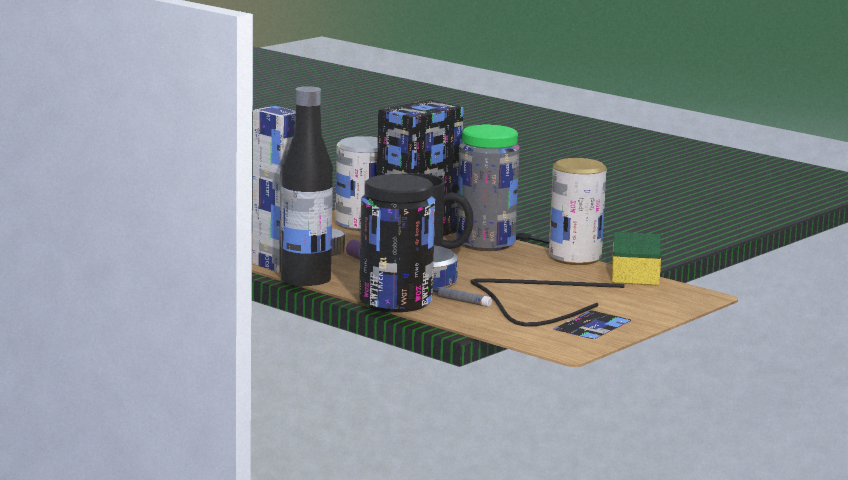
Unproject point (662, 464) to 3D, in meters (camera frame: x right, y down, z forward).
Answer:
(0.505, 0.476, 4.446)

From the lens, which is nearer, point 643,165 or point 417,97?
point 643,165

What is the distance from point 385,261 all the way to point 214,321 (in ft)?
1.256

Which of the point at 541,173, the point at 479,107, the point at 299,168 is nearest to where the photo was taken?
the point at 299,168

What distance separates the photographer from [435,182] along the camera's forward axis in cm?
258.2

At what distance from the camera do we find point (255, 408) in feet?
15.402

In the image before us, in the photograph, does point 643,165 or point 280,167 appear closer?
point 280,167

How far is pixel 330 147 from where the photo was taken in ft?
10.325

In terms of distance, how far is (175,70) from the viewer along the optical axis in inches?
78.63

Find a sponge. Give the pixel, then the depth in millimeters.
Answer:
(636, 258), 2513 millimeters

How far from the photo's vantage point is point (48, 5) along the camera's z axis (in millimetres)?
2103

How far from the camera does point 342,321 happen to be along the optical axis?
2420 millimetres

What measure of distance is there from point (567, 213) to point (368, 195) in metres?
0.311

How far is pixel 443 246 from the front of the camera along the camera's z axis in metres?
2.575

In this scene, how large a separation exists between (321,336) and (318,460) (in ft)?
2.611

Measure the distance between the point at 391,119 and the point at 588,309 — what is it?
1.280 feet

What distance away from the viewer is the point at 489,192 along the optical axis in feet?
8.570

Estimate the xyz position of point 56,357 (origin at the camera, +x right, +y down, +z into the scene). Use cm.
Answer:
(-38.7, 12.4, 220.9)
